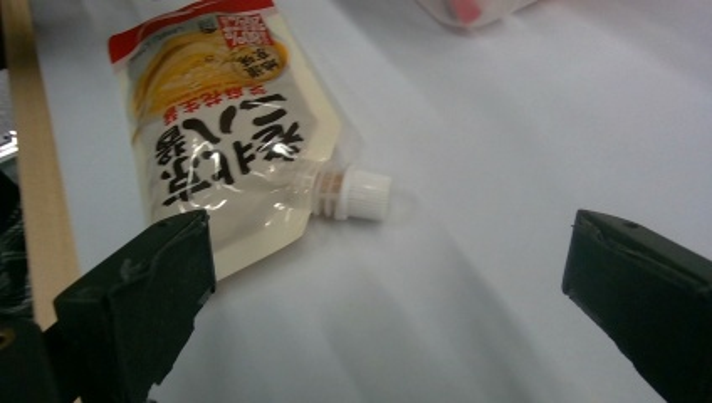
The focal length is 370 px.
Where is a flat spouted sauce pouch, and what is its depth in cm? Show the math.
Pixel: (209, 118)
Edge pixels: (136, 167), (327, 95)
Apparent span = √((327 − 136)² + (167 − 95)²) = 204 px
Real span ≈ 9.0 cm
Distance from the camera = focal length × real span ÷ apparent span = 370 × 9.0 ÷ 204 = 16.3 cm
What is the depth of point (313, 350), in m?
0.128
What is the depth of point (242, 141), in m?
0.148
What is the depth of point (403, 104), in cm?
17.3
